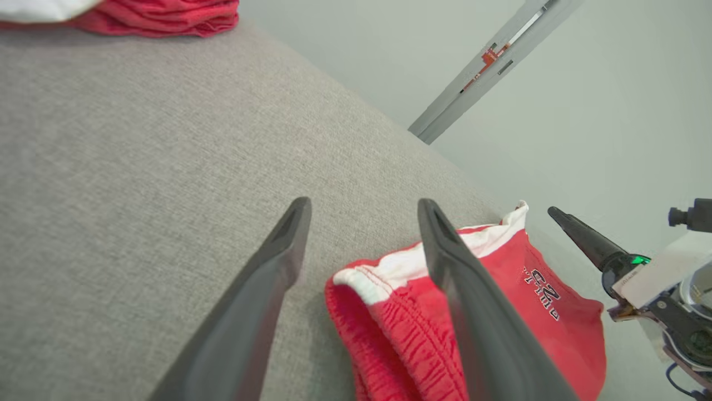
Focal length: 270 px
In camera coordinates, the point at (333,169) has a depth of 220 millimeters.
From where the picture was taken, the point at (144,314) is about 107 millimeters away.
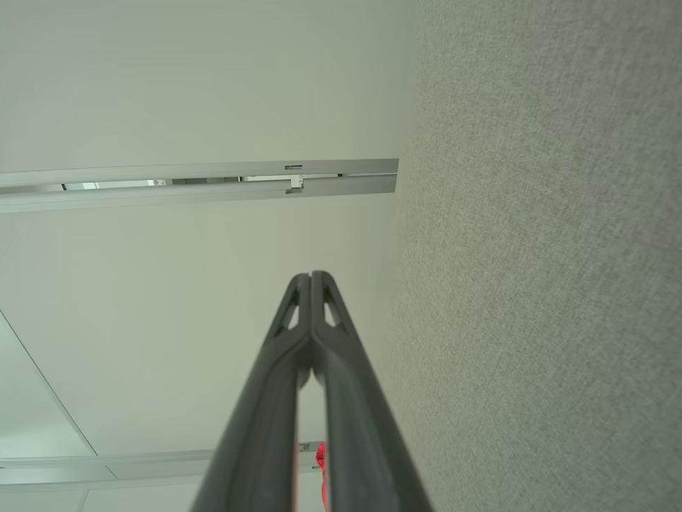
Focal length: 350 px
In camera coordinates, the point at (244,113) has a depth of 632 millimeters.
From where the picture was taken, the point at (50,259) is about 683 millimeters away.
